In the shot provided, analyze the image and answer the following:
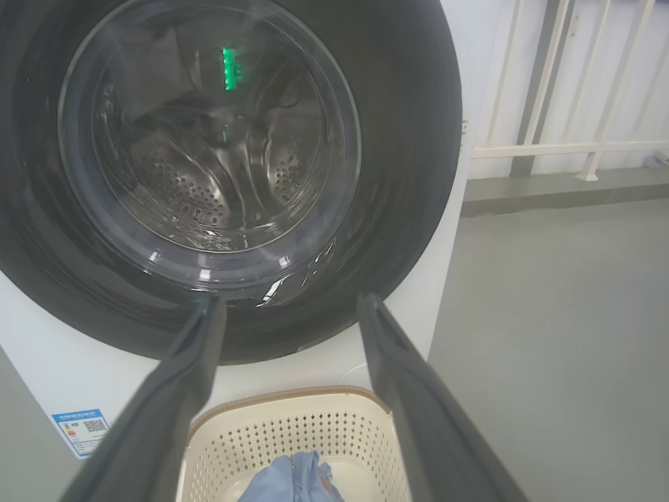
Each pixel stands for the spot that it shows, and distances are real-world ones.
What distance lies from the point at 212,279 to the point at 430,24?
337 millimetres

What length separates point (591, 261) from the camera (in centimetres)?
102.3

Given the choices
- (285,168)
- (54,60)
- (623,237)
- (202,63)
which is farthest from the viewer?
(623,237)

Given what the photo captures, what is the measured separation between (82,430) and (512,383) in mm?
705

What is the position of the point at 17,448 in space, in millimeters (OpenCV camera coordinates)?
(-513, 323, 490)

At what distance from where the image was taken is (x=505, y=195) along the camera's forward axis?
4.485ft

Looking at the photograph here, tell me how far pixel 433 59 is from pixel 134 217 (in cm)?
34.2

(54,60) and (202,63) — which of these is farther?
(202,63)

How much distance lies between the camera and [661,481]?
0.497 meters

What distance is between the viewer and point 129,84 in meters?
0.295

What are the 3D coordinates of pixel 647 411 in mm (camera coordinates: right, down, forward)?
(532, 272, 606)

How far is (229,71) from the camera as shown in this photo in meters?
0.315

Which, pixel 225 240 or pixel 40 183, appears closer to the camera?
pixel 40 183

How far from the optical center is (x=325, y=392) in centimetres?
47.5

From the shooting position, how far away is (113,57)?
271 mm

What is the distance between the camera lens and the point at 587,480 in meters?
0.502

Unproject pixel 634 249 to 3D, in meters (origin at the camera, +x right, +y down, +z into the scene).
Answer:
(0.901, -0.003, 1.079)

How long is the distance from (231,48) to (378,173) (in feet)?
0.597

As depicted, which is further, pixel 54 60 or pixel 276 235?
pixel 276 235

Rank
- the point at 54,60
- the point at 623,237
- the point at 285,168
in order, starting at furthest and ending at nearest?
1. the point at 623,237
2. the point at 285,168
3. the point at 54,60

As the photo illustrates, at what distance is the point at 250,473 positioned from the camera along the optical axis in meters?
0.484

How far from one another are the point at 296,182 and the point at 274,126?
0.069 m

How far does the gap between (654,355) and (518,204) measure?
744 millimetres
